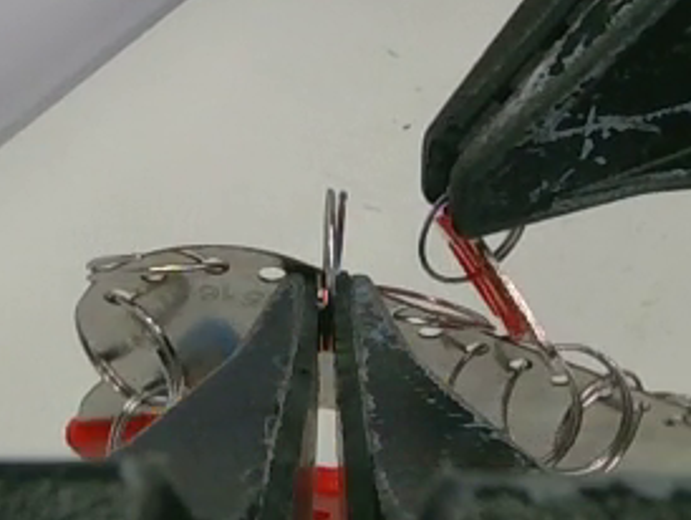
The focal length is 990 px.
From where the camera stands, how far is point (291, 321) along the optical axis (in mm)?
121

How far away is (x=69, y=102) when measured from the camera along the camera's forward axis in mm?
749

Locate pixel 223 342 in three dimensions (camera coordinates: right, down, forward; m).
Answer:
(-0.019, 0.012, 0.152)

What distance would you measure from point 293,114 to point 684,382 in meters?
0.32

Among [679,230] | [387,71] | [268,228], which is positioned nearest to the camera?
[679,230]

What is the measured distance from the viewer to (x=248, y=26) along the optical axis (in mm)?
768

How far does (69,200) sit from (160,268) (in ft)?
1.83

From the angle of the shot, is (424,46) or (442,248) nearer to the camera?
(442,248)

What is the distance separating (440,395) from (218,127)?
61.6 centimetres

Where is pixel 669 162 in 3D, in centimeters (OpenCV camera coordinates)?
(4.5, -1.4, 13.6)

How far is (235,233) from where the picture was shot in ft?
2.06

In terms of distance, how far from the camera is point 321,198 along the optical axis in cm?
63.4

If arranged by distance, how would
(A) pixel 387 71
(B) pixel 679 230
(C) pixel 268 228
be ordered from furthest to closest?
(A) pixel 387 71 → (C) pixel 268 228 → (B) pixel 679 230

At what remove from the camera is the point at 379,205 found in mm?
621

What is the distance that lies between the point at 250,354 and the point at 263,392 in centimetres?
1.2

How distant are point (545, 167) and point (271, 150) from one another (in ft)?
1.82

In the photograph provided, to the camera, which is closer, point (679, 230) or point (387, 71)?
point (679, 230)

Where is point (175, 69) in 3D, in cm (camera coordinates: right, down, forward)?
(-13.1, -14.7, 75.0)

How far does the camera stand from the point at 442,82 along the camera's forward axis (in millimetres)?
683

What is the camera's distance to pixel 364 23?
0.74 m

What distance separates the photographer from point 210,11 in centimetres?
79.1

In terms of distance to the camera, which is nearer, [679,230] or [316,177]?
[679,230]
